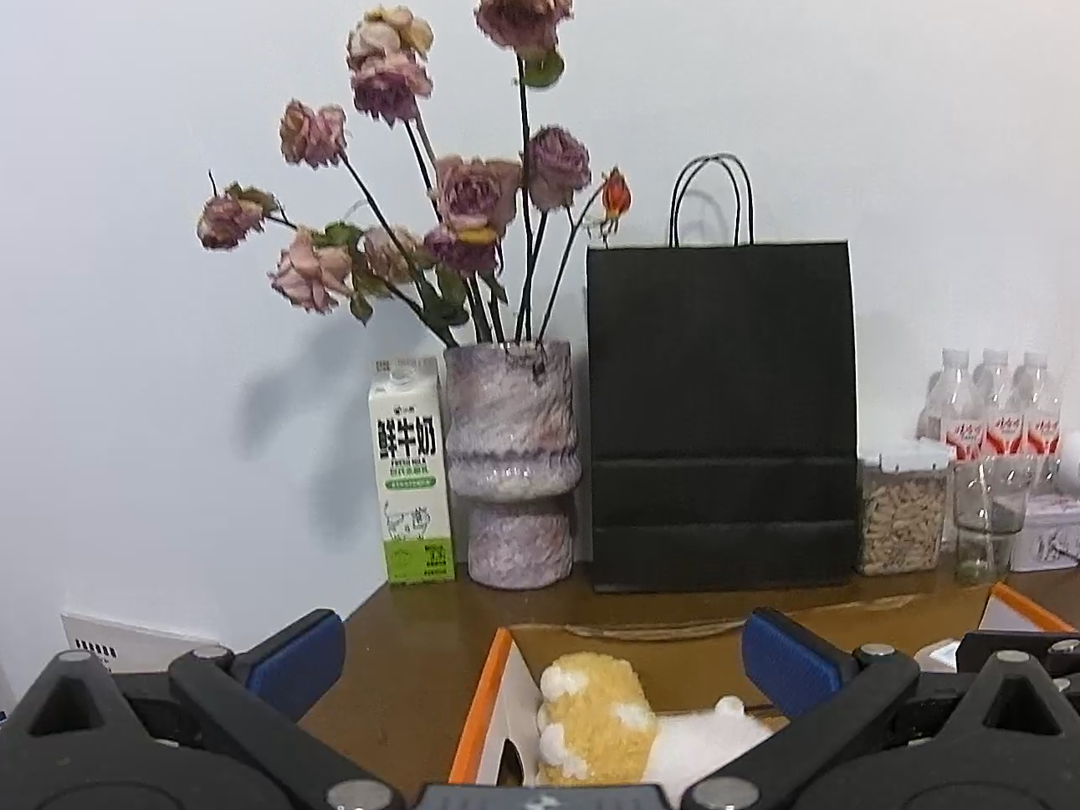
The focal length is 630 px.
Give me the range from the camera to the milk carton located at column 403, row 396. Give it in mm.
~625 mm
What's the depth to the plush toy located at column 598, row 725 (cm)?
~27.4 cm
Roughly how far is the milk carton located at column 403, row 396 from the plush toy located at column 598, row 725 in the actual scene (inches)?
~17.0 in
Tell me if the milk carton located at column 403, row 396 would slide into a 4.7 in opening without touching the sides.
yes
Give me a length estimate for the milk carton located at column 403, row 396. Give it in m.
~0.238 m
